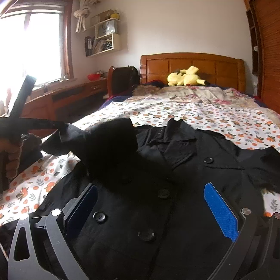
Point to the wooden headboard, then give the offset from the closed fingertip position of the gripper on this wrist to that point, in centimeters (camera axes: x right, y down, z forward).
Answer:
[194, 62], offset (69.5, -110.5, 133.0)

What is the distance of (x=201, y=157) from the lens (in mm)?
334

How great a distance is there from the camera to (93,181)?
299mm

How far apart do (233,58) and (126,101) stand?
5.319 ft

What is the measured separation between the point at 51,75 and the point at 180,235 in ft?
7.164

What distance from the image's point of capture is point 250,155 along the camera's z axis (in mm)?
260

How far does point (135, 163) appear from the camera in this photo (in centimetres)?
34.8

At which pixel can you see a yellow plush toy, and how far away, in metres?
[185, 78], 1.416 metres

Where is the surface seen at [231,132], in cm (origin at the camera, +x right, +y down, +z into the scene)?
(38.6, -3.7, 46.3)

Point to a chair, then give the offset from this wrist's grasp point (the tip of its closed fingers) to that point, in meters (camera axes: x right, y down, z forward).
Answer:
(121, 79), offset (-0.229, -0.713, 1.235)

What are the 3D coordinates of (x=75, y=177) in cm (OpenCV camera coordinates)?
(-17.0, 9.6, 30.5)

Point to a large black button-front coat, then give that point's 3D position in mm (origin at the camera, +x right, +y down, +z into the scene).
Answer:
[173, 163], at (86, 62, 334)

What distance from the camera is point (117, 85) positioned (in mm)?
1339

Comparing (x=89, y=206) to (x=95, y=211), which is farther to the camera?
(x=95, y=211)

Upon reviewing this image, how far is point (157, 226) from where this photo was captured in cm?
17.8

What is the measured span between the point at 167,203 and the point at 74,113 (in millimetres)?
1496

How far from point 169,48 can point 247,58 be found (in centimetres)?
118.0

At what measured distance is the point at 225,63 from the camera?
1.288 meters

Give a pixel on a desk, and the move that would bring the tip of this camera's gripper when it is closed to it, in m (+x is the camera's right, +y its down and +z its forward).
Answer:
(69, 94), offset (-0.819, -0.559, 1.168)

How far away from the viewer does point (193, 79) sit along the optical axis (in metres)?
1.371

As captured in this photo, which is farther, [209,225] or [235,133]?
[235,133]
